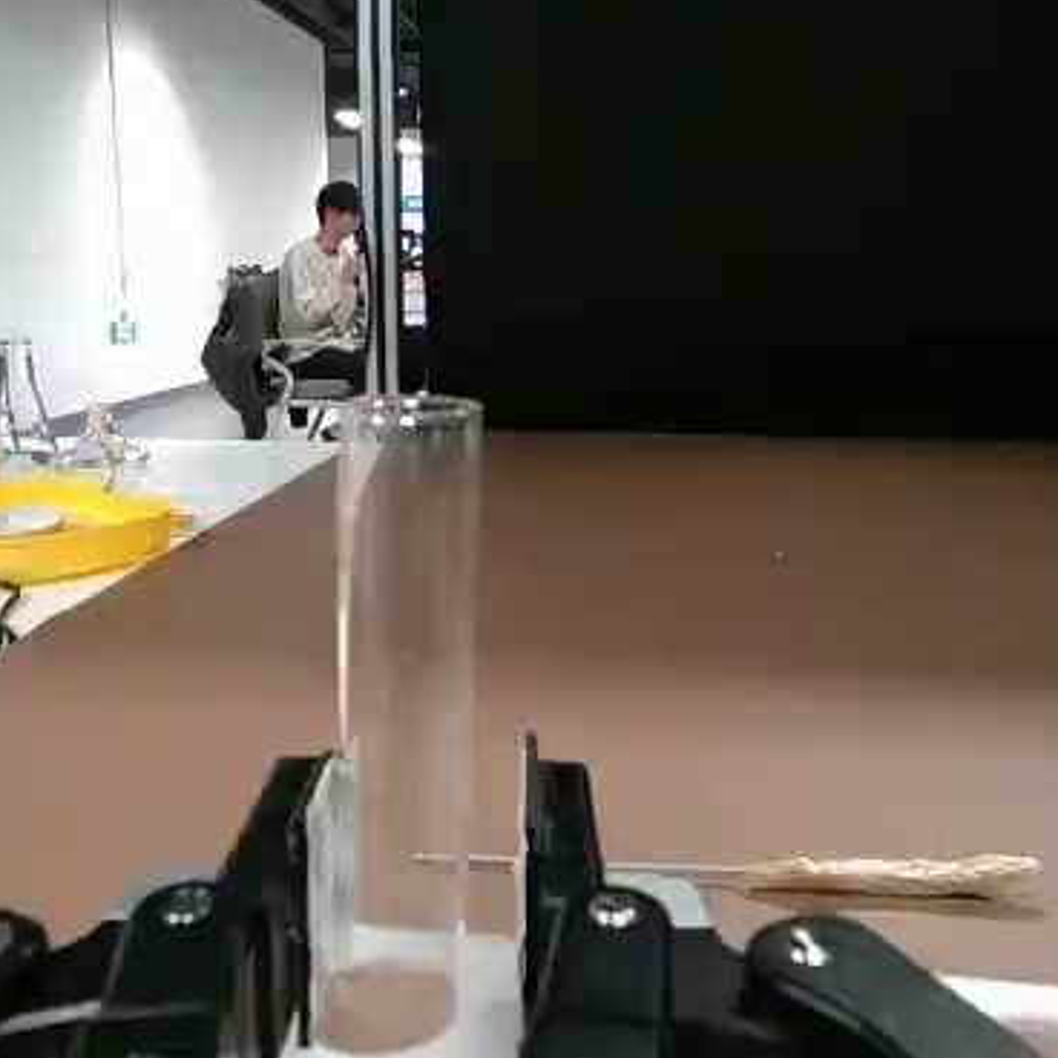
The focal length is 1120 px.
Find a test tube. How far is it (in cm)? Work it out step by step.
Location: (398, 780)
Endpoints: (383, 1052), (417, 397)
Span in the image = √((417 - 383)² + (1052 - 397)²) = 656 px
Physical span ≈ 8.5 cm
Distance from the camera = focal length × physical span / span in the image = 1120 × 8.5 / 656 = 14.5 cm
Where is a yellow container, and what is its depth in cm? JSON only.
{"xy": [110, 530], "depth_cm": 75.3}
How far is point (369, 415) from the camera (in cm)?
13.6
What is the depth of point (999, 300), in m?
1.233
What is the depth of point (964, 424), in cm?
126.5
